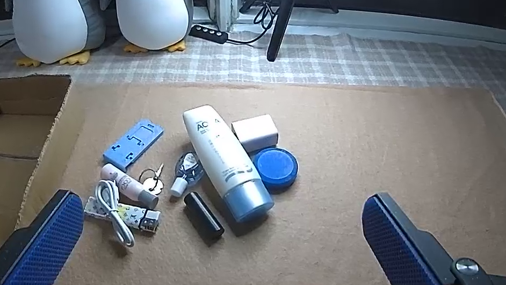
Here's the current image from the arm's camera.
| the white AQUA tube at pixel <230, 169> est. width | 4.5 cm |
